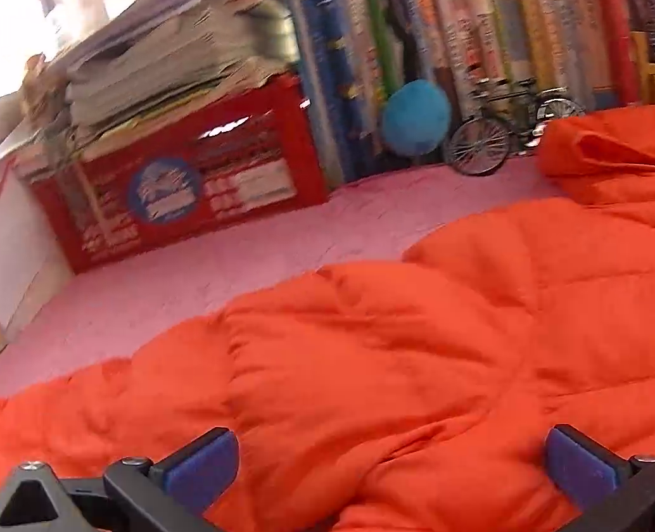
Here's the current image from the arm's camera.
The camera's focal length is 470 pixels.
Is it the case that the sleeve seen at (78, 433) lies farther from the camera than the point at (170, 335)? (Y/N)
N

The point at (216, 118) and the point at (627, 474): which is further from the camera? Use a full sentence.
Between the point at (627, 474) and the point at (216, 118), the one that lies farther from the camera is the point at (216, 118).

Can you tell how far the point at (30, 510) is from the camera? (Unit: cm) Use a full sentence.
Relative to the camera, the point at (30, 510) sits at a depth of 7.4 centimeters.

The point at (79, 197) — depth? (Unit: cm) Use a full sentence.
The distance between the lens and the point at (79, 197) is 50.0 centimeters.

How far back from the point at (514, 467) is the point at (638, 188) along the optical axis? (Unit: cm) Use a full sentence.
Relative to the point at (514, 467), the point at (638, 188) is further back by 12.5 centimeters.

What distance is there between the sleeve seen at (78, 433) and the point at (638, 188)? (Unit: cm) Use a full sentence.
From the sleeve seen at (78, 433) to the point at (638, 188) it is 32.6 centimeters.

